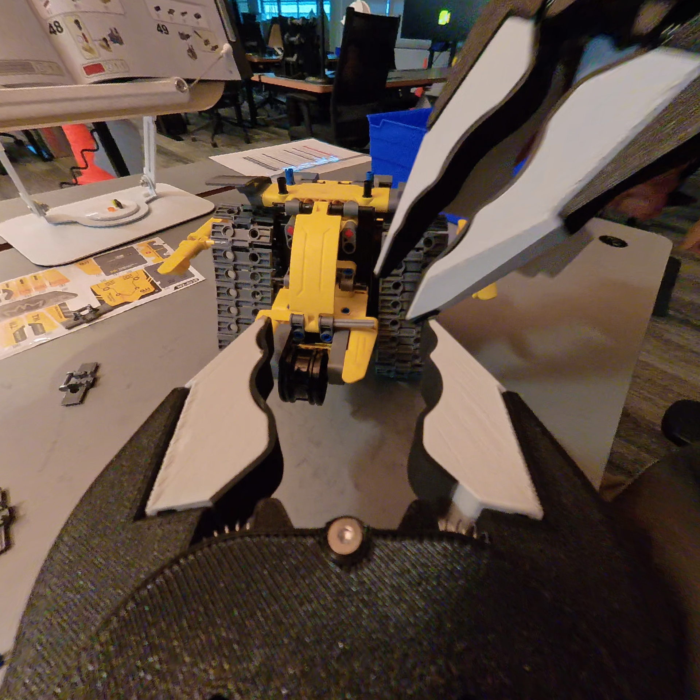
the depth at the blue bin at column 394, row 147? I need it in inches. Around 17.2 in.
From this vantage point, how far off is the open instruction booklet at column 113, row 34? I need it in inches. Around 10.6 in.
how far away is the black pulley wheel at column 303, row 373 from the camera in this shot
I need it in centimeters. Around 14.5 cm.
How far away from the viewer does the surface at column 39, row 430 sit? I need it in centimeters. Around 19.2 cm.
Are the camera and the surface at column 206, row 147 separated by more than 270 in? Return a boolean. False
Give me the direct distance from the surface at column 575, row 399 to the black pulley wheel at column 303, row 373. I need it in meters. Around 0.213 m.
